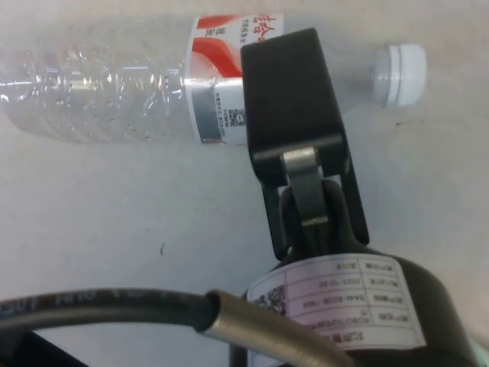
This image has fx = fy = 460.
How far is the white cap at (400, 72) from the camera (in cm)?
24.1
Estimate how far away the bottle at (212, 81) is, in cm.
24.9
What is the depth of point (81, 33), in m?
0.274
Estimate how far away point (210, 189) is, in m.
0.365
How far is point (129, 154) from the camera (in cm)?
34.9
